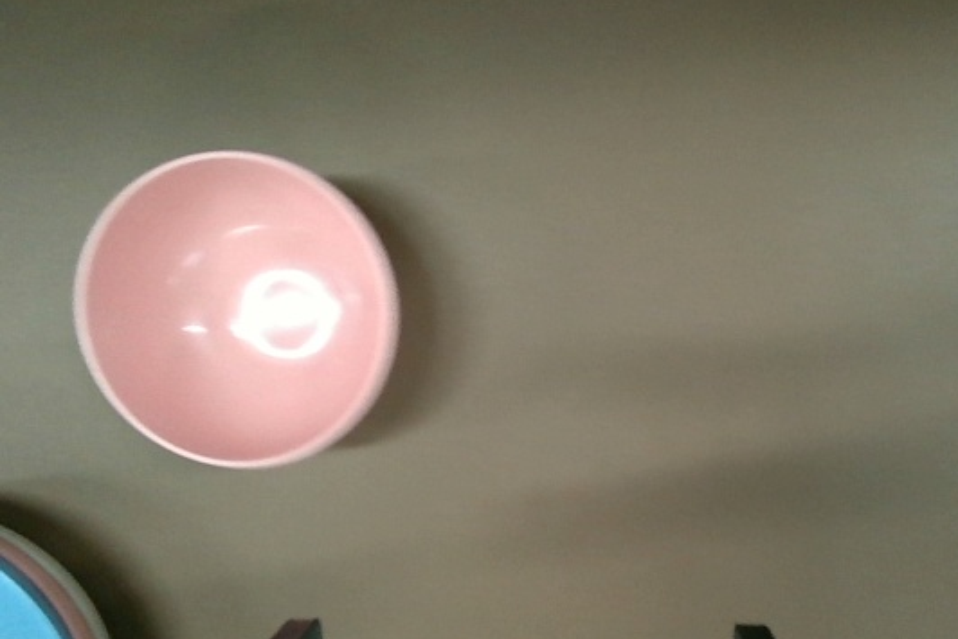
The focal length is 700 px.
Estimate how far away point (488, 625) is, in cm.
37.2
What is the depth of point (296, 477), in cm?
36.2
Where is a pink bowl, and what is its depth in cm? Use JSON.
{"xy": [238, 312], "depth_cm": 33.6}
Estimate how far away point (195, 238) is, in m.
0.319
